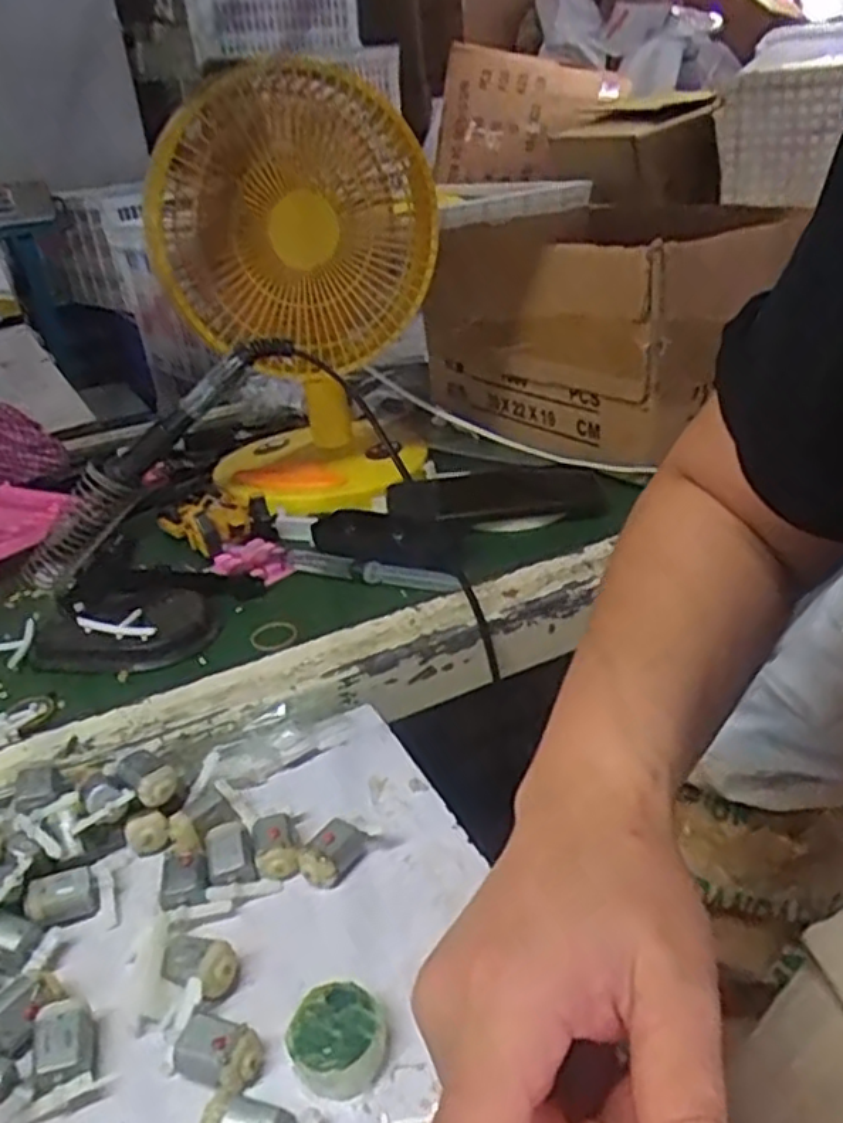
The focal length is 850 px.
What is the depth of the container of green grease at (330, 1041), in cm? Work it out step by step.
Opposite edges: (336, 981), (337, 1101)
True size ≈ 4.2 cm
Apparent size = √((337 − 336)² + (1101 − 981)²) = 120 px
Distance = focal length × true size / apparent size = 850 × 4.2 / 120 = 29.8 cm
